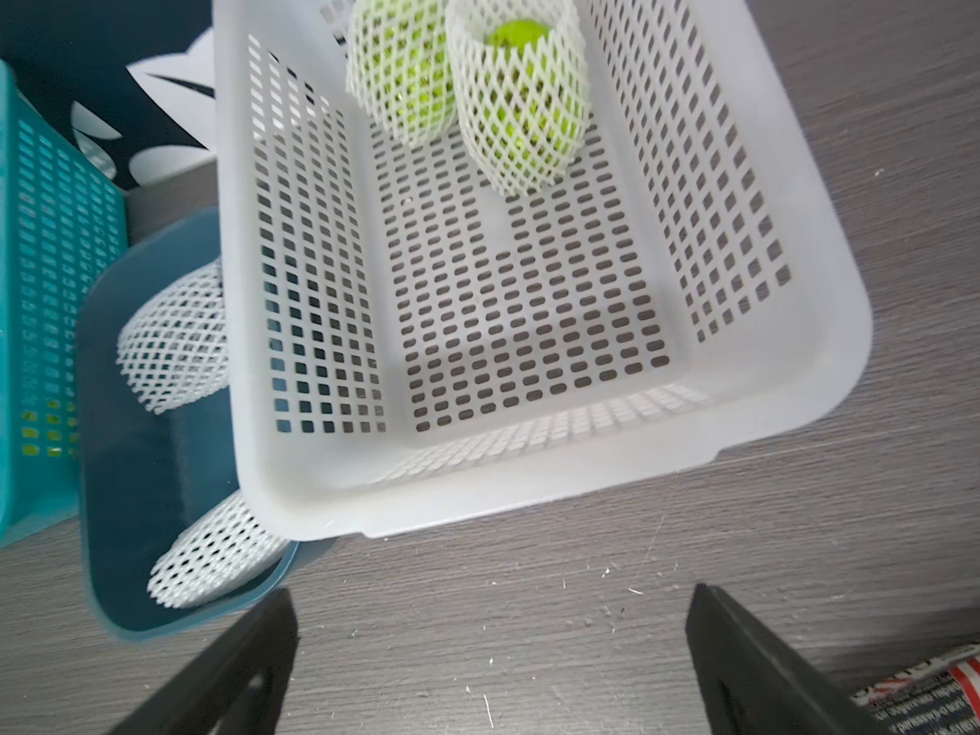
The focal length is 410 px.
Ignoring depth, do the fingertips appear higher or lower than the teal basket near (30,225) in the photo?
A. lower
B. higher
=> A
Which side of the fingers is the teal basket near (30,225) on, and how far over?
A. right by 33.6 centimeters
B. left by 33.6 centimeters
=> B
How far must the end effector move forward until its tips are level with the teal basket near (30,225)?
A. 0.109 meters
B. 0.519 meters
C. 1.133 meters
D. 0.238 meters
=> D
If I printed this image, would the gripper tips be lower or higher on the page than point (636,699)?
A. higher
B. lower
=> A
